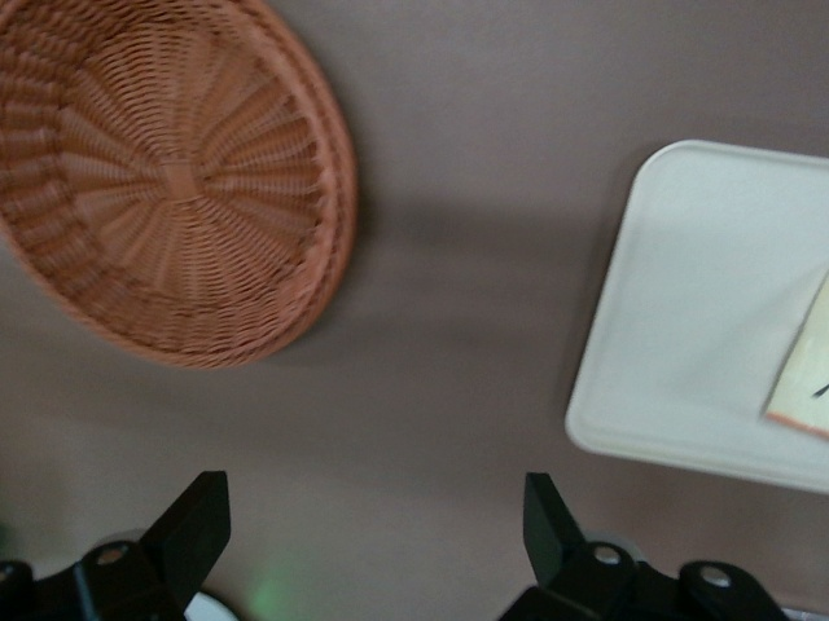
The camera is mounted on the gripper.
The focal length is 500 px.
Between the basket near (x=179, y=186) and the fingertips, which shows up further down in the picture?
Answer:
The fingertips are further down in the picture.
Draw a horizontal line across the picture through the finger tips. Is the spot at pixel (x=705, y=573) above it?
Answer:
No.
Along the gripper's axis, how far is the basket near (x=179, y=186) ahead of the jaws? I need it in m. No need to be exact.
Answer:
0.26 m forward.
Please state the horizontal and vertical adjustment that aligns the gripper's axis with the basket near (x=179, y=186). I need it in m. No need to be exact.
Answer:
The gripper should go 0.18 m left and 0.12 m up.
